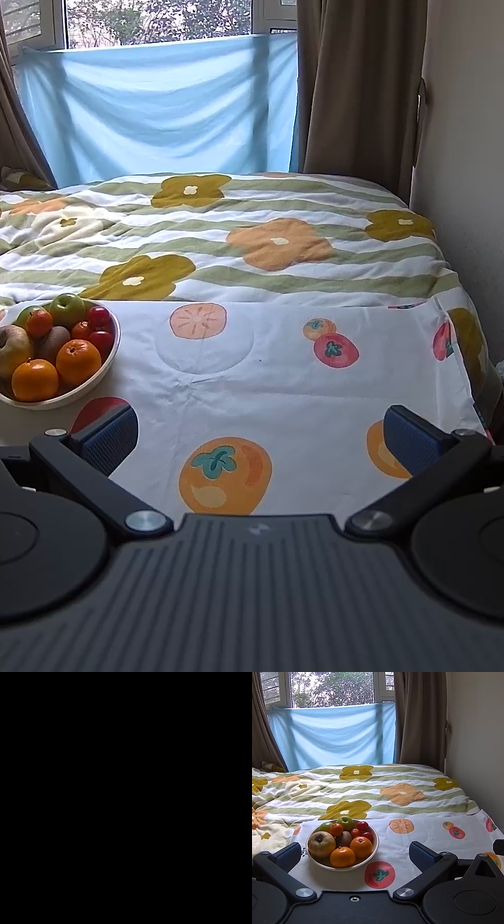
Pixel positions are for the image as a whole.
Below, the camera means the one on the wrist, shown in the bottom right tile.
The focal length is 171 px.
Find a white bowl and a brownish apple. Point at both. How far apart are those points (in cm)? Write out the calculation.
White bowl: pixel (373, 852), depth ~ 40.8 cm
Brownish apple: pixel (321, 844), depth ~ 39.9 cm
Offset in the image plane ~ 12.7 cm
Depth offset = 40.8 - 39.9 = 0.9 cm
Distance = sqrt(offset in the image plane**2 + depth offset**2) = sqrt(12.7**2 + 0.9**2) = 12.7 cm
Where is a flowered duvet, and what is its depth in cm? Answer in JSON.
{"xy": [358, 788], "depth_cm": 115.7}
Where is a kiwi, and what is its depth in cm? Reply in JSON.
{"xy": [343, 839], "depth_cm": 43.9}
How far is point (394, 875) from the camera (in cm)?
38.2
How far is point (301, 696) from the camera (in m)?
1.407
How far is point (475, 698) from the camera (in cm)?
84.0
